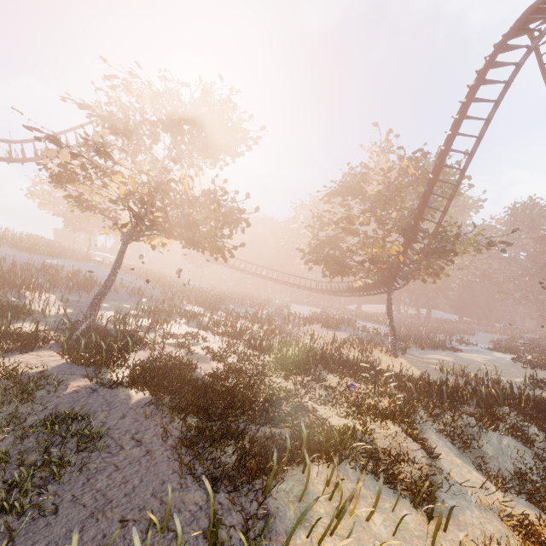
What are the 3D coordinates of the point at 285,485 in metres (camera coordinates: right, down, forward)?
(0.31, 5.26, 6.74)

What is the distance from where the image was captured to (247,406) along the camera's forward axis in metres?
10.6

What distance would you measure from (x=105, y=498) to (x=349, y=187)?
24.7 meters

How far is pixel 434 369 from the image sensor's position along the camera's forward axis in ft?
76.2

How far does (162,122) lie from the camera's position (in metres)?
14.6

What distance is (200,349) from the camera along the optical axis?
16.7 metres

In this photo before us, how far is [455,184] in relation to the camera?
674 inches

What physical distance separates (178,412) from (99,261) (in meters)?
41.5

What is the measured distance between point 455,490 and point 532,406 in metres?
8.84

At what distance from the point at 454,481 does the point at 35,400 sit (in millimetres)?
13350

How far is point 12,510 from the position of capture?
473cm

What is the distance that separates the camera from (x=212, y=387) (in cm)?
1084

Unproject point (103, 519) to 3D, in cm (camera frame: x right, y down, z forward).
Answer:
(-309, 449, 498)

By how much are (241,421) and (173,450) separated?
2.45 metres

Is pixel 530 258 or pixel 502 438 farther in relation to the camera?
pixel 530 258

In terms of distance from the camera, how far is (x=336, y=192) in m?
25.0

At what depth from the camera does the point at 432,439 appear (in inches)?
435

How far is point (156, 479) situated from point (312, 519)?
3.59 meters

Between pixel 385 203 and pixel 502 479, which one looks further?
pixel 385 203

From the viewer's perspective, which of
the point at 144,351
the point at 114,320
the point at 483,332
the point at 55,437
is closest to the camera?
the point at 55,437

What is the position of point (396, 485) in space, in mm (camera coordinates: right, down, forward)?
(3637, 6255, 8055)

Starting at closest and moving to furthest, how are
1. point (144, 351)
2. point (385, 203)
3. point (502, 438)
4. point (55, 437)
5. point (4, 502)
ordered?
point (4, 502) < point (55, 437) < point (502, 438) < point (144, 351) < point (385, 203)
